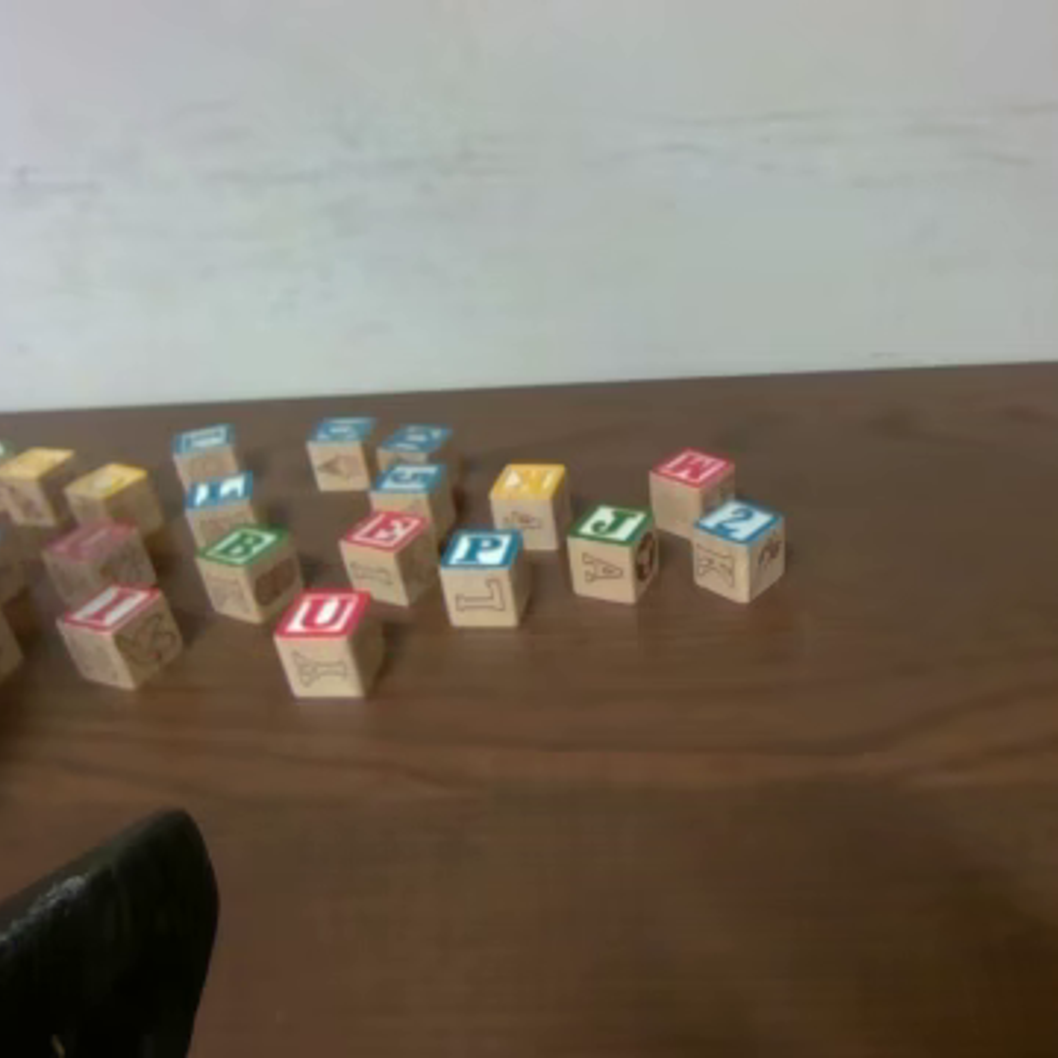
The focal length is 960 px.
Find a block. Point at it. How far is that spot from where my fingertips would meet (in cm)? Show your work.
Where the fingertips would meet: pixel (664, 874), depth ≈ 9.5 cm
Block: pixel (327, 636), depth ≈ 35.9 cm
Forward = object depth - fingertip depth = 35.9 - 9.5 = 26.4 cm
Right of the fingertips ≈ -12.7 cm
Down from the fingertips ≈ 0.7 cm
Straight-line distance = sqrt(forward^2 + right^2 + down^2) = sqrt(26.4^2 + (-12.7)^2 + 0.7^2) = 29.3 cm
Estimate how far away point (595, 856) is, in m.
0.301
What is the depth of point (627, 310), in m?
0.602
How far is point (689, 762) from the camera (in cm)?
33.4
